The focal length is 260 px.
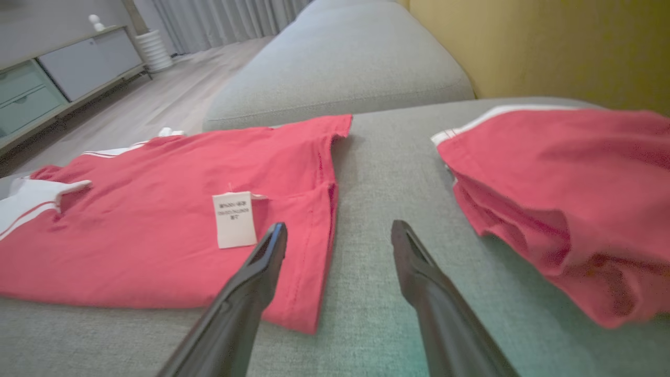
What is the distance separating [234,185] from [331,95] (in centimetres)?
31.8

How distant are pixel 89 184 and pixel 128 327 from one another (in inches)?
7.55

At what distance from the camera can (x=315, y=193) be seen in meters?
0.181

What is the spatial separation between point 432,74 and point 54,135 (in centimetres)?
264.6

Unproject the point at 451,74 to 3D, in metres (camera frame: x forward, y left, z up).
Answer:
(0.458, -0.210, 0.242)

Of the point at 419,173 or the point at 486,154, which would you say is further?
the point at 419,173

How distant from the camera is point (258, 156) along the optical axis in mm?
243

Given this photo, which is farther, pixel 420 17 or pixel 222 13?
pixel 222 13

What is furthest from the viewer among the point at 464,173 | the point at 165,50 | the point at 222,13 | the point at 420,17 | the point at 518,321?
the point at 222,13

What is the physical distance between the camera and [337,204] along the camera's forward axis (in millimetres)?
186

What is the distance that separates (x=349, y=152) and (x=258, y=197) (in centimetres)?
10.1

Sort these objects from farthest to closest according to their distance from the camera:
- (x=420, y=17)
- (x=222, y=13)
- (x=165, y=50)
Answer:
1. (x=222, y=13)
2. (x=165, y=50)
3. (x=420, y=17)

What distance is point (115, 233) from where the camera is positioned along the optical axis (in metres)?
0.193

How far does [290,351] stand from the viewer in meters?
0.127

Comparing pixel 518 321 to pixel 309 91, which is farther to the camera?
pixel 309 91

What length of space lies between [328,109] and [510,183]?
0.382 m

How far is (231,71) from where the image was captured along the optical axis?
2125 millimetres

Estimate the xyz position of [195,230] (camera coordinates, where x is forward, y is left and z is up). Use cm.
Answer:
(18.5, 10.1, -1.6)

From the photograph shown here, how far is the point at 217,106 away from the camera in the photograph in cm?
52.5

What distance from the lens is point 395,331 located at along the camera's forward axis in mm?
126

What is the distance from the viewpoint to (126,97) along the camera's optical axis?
2.196 metres

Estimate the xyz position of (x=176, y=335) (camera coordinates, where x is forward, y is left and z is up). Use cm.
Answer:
(14.0, 8.8, -7.0)

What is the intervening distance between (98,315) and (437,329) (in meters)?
0.199
